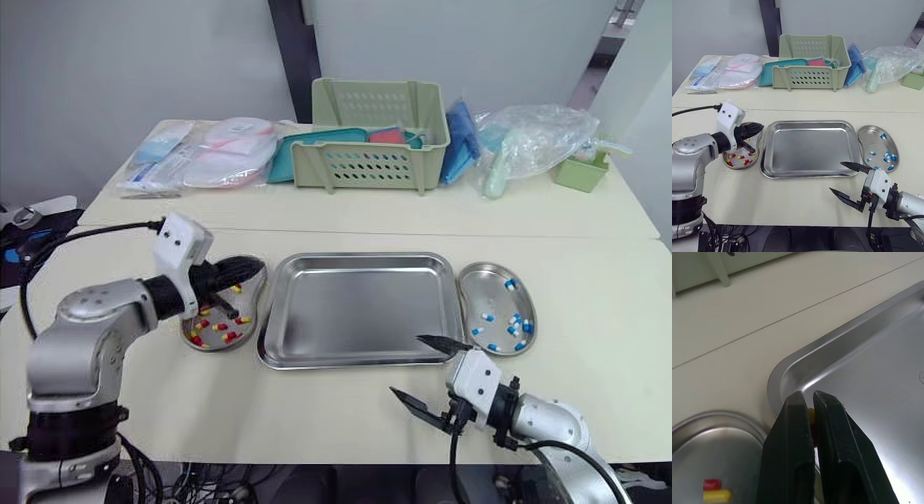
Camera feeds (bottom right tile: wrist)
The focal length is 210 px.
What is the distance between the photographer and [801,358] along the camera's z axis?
204 millimetres

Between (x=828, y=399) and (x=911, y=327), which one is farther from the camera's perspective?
(x=911, y=327)

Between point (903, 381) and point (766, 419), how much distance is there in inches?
5.79

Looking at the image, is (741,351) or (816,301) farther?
(816,301)

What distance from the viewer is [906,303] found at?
26.9 centimetres

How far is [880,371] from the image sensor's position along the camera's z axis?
22.9 centimetres

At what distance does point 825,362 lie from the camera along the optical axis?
22.9 cm

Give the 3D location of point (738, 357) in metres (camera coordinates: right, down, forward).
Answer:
(-0.068, -0.023, 0.237)

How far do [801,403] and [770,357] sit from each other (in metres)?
0.161

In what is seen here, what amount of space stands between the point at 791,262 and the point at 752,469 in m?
0.352

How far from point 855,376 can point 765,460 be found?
180 mm

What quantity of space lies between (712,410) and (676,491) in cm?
7.0

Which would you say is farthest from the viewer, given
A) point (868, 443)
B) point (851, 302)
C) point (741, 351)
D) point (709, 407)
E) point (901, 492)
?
point (851, 302)

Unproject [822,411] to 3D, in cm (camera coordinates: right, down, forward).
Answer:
(0.9, 1.3, 7.9)

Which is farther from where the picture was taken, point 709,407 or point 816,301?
point 816,301

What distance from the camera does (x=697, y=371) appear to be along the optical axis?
0.227m

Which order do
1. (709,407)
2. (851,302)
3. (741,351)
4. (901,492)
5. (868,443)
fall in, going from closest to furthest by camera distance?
1. (868,443)
2. (901,492)
3. (709,407)
4. (741,351)
5. (851,302)

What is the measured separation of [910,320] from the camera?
27.9cm

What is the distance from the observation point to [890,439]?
0.182 m

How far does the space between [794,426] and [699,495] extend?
13.2 cm

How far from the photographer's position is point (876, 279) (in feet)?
1.113

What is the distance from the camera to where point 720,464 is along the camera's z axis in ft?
0.536

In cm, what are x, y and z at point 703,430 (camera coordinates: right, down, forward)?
(-8.1, 4.5, 17.5)
